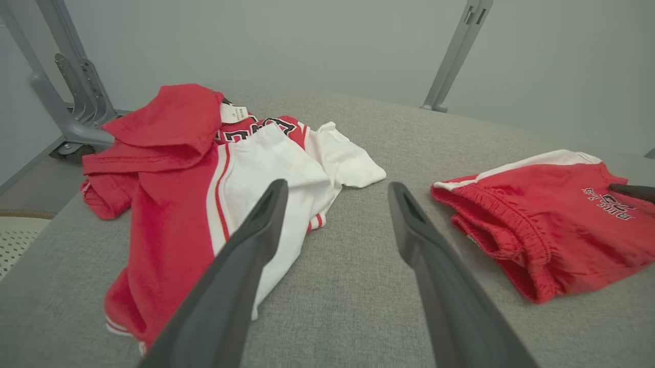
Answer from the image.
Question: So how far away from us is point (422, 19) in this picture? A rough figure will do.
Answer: 563 mm

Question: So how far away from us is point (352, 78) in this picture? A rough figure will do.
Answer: 665 mm

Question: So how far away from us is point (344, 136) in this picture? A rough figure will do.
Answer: 304 mm

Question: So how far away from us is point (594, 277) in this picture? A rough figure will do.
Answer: 184 mm

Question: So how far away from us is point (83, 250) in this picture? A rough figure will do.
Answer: 189 mm

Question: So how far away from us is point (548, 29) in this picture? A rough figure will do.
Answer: 571 mm

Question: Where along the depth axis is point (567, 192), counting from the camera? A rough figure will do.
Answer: 240 mm

